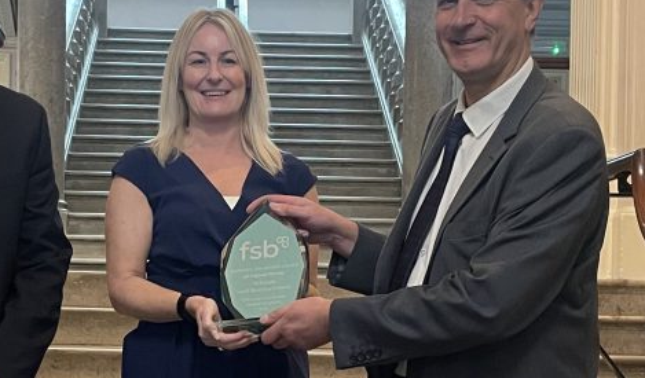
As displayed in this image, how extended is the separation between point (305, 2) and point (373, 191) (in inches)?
358

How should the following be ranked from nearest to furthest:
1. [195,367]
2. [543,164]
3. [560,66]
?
[543,164] < [195,367] < [560,66]

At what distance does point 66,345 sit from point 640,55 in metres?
2.76

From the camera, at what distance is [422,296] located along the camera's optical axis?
1.92 metres

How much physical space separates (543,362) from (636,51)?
4.06 meters

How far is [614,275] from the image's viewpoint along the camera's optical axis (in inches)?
224

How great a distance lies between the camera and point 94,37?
11.0m

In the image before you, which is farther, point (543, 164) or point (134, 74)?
point (134, 74)

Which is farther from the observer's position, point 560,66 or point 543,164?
point 560,66

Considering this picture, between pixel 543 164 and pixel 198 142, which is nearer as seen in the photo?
pixel 543 164

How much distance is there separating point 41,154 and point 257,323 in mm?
466

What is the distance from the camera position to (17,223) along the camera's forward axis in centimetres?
212

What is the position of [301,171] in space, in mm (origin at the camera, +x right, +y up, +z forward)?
(-43, 37, 2705)

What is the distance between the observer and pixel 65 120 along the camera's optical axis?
25.5 ft

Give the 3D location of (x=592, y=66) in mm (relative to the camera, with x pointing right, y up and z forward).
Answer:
(1189, 542, 5891)

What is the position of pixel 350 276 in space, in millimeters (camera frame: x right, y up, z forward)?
(51, -164, 2464)

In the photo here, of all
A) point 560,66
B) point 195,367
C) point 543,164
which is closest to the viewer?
point 543,164

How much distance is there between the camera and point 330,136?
945 cm

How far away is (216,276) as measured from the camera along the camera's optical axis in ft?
8.31

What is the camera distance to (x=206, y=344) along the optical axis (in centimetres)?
237

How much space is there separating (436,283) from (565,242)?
0.67 feet

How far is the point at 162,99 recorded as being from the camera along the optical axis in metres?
2.69

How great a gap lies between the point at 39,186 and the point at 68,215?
5140mm
